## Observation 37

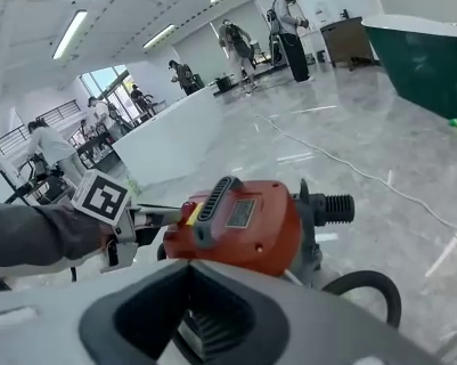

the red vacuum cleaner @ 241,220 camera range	0.3 m
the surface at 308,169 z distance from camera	1.0 m
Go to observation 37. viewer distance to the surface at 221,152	1.6 m
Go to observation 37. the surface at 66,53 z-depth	2.1 m
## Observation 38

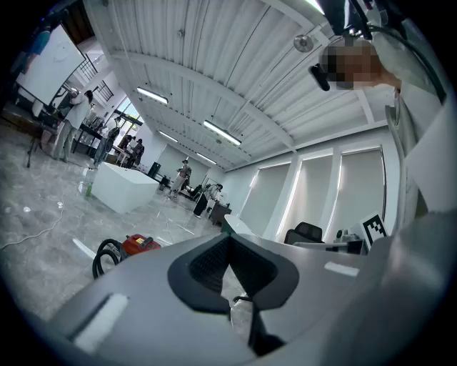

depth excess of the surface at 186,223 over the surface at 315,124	0.9 m
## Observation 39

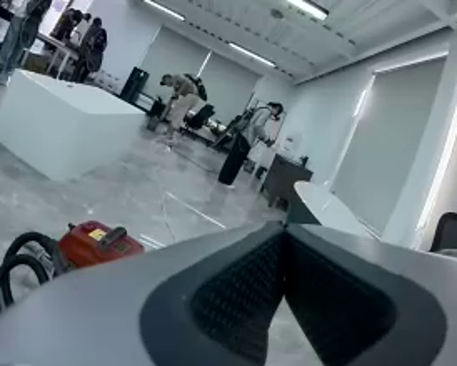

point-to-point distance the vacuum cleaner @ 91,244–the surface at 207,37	4.9 m
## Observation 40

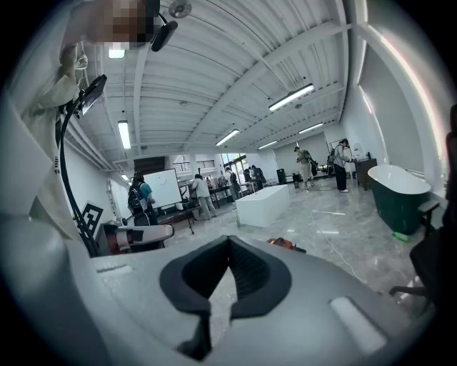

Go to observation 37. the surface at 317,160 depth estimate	1.0 m
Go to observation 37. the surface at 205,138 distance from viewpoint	1.8 m
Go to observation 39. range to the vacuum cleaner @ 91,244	0.8 m
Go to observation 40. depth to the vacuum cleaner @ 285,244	0.7 m
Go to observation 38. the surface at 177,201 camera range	4.3 m
